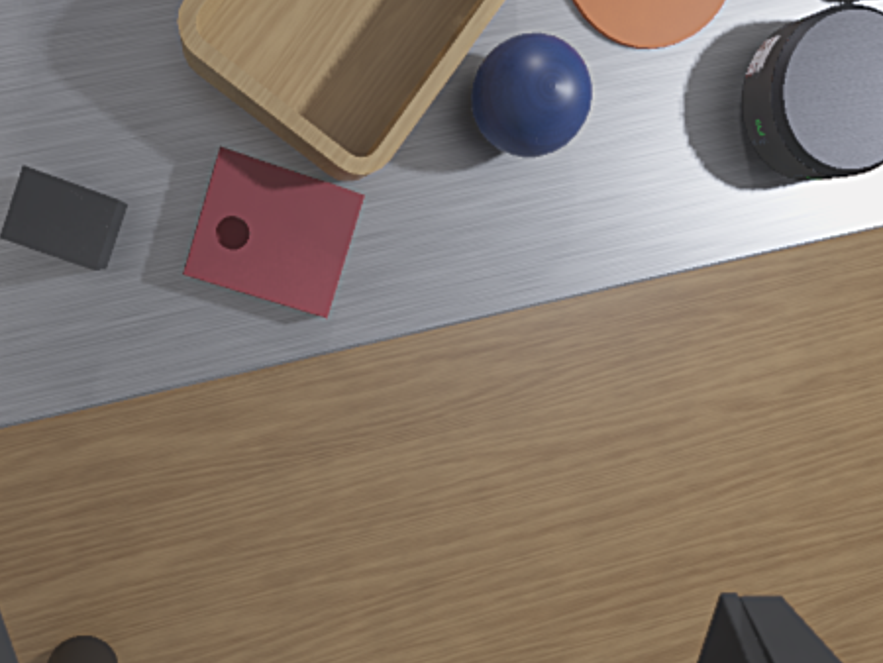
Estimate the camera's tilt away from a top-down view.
15°
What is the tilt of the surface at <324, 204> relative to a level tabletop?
0°
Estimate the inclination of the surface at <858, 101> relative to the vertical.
90°
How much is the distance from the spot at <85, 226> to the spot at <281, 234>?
4 inches
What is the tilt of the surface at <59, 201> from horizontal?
0°
